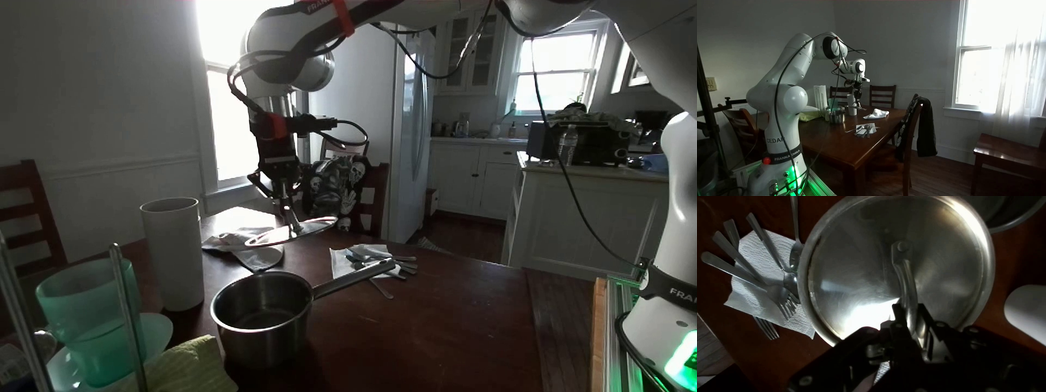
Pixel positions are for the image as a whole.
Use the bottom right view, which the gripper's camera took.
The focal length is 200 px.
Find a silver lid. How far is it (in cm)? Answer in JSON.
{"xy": [871, 272], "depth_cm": 17.9}
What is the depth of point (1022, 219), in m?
0.226
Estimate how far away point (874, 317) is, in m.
0.187
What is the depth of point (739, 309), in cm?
33.8
